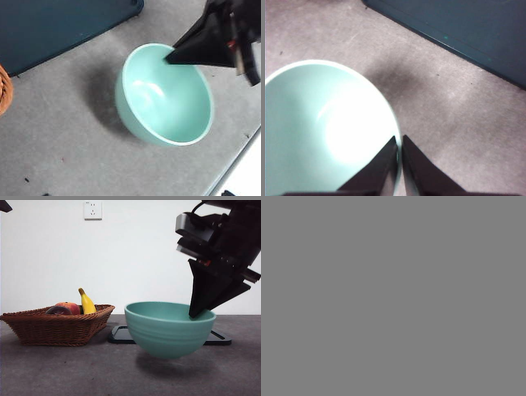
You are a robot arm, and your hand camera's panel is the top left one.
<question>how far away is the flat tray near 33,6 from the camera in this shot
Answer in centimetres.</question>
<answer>43.5</answer>
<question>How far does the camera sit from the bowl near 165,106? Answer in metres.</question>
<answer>0.423</answer>
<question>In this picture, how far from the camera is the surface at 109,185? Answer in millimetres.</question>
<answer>361</answer>
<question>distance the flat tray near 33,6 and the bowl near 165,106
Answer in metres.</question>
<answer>0.214</answer>
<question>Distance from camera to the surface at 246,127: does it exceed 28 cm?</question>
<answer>yes</answer>
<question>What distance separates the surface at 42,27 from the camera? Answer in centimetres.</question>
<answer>42.3</answer>
